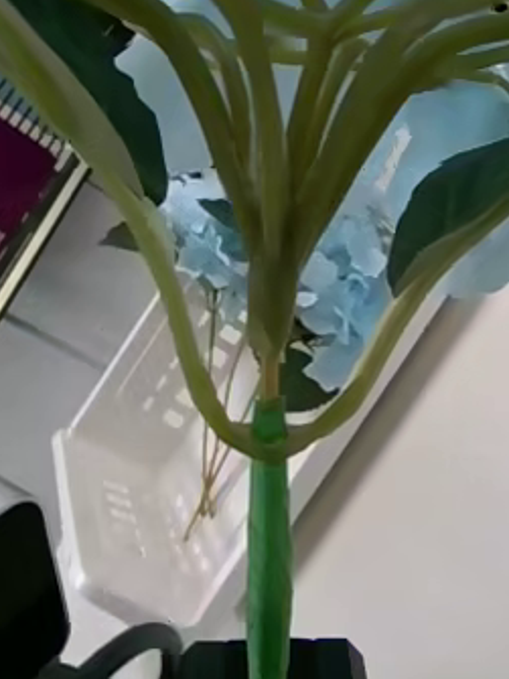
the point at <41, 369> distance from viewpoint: 223 cm.
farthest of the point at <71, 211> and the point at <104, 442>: The point at <71, 211>.
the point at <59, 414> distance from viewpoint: 226 cm.
